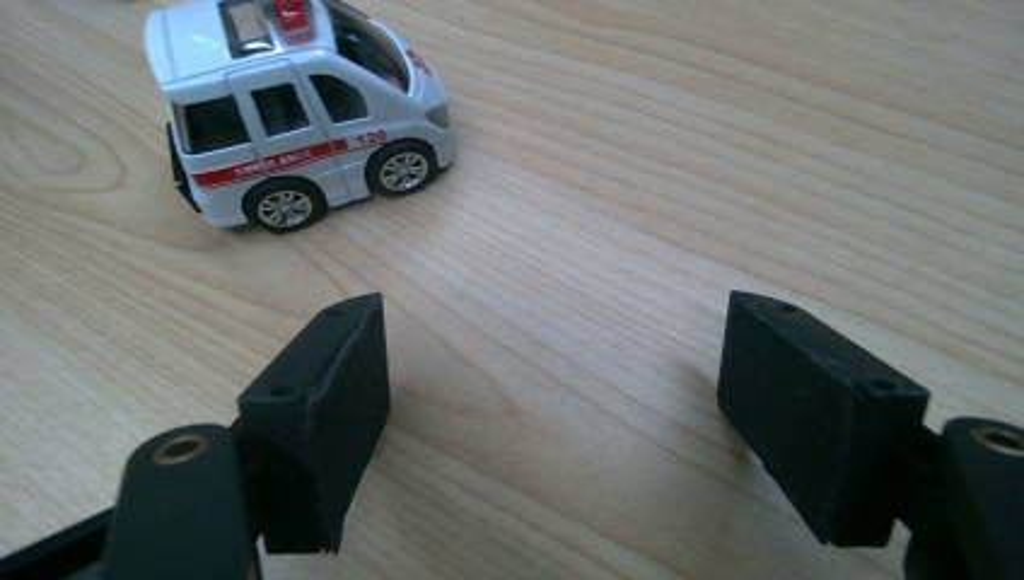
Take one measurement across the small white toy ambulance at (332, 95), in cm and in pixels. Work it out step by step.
Actual size ≈ 5.8 cm
Endpoints: (170, 132), (436, 72)
Size in the image = √((436 − 170)² + (132 − 72)²) = 273 px
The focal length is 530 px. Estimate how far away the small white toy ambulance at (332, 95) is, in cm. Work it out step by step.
Depth = focal length × actual size ÷ size in the image = 530 × 5.8 ÷ 273 = 11.3 cm
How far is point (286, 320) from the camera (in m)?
0.12
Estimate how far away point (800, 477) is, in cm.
7.1
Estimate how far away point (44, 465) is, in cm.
9.9
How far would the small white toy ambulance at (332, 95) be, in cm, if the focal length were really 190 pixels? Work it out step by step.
Depth = focal length × actual size ÷ size in the image = 190 × 5.8 ÷ 273 = 4.0 cm
